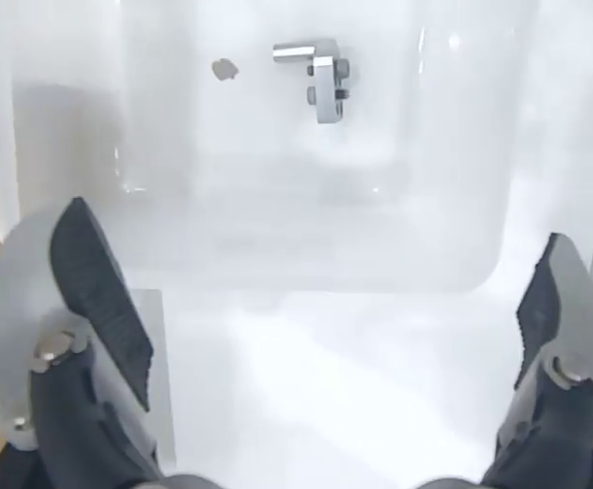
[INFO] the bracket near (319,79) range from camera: 9.4 in
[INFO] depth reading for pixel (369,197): 10.8 in
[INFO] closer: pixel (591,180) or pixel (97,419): pixel (97,419)
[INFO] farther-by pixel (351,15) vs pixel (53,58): 1.8 in
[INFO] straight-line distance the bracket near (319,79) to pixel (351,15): 1.6 in
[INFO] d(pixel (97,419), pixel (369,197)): 8.6 in
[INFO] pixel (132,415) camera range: 3.4 in
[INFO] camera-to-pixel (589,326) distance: 3.7 in
